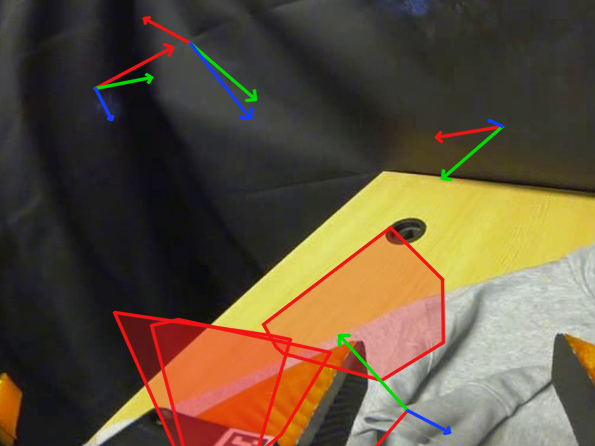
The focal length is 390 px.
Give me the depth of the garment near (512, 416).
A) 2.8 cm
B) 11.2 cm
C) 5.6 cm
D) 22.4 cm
D
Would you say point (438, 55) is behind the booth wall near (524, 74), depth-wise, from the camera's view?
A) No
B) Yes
B
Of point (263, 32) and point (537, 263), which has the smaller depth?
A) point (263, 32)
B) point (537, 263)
B
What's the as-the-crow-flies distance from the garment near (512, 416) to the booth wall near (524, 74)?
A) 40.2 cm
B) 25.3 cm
A
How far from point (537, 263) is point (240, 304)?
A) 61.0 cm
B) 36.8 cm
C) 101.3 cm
B
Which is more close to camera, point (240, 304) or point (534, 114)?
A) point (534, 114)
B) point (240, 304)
A
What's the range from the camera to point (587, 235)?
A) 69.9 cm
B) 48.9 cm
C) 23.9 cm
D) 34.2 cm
D
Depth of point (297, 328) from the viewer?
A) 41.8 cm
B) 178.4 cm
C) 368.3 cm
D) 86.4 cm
A
